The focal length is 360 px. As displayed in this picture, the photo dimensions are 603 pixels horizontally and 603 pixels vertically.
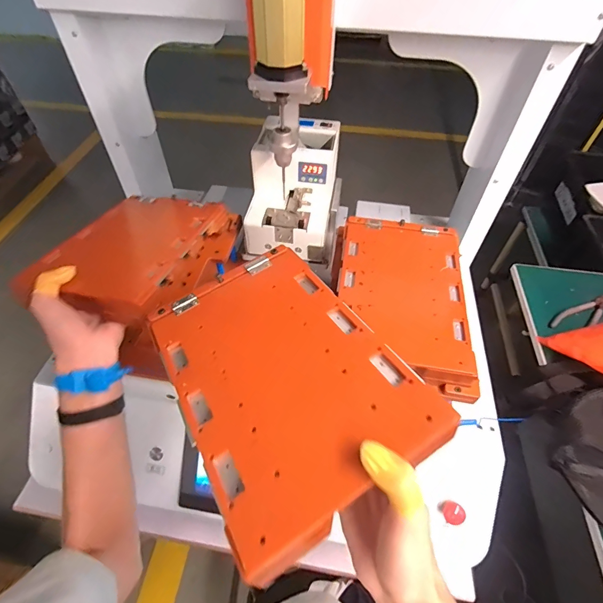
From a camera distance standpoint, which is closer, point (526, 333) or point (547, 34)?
point (547, 34)

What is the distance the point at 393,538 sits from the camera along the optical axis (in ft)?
0.746

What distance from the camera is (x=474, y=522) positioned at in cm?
51.2

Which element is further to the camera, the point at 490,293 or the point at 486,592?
the point at 490,293

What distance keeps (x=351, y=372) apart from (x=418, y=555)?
0.122m

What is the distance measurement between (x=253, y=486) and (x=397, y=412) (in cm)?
10.9

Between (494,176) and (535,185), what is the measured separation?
4.414ft

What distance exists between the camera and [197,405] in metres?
0.287

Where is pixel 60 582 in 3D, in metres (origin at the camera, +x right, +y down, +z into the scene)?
(-0.199, 0.232, 0.298)

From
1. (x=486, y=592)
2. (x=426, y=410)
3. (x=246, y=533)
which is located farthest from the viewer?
(x=486, y=592)

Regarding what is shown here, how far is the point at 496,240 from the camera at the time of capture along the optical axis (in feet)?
6.117

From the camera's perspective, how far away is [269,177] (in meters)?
0.570

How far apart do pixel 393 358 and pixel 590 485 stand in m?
0.394

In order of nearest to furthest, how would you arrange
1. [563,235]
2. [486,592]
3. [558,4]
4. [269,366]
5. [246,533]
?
[246,533]
[269,366]
[558,4]
[486,592]
[563,235]

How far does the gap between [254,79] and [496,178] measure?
41.4 cm

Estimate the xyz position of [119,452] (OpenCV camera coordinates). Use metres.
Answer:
(-0.197, 0.164, 0.392)

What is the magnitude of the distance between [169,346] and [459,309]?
13.50 inches

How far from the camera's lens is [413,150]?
166.3 centimetres

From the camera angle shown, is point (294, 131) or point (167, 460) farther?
point (167, 460)

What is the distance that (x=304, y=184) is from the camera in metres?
0.577

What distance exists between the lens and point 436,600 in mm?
234

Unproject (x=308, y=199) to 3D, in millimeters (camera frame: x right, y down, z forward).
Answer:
(12, -166, 588)

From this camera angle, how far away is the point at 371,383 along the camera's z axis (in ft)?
0.888
